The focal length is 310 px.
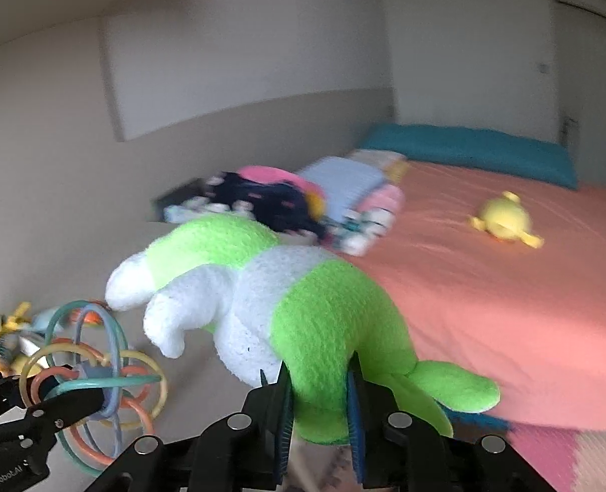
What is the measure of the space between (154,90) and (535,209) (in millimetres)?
1450

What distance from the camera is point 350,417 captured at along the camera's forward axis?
0.279ft

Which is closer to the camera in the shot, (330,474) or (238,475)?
(238,475)

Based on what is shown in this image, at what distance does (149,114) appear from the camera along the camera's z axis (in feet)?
2.193

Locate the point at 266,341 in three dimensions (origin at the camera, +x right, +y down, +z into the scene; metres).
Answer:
(-0.015, 0.037, 0.117)

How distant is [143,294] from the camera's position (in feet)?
0.548

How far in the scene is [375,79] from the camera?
79.01 inches

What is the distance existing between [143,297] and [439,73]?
9.361 feet

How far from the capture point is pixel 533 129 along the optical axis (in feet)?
6.615

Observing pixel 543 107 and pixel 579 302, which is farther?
pixel 543 107

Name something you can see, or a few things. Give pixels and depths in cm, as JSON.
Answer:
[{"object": "coral sheet", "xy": [545, 299], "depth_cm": 61.7}, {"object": "yellow plush", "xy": [504, 220], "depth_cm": 84.4}]

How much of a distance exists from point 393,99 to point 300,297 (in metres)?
2.782

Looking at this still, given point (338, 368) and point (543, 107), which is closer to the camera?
point (338, 368)

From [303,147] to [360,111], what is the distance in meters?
0.757

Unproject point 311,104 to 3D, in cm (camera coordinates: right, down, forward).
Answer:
(3.3, -66.1, 132.7)

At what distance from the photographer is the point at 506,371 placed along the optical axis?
64.6cm

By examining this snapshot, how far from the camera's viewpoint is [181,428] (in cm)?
26.5

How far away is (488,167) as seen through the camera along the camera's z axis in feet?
4.941
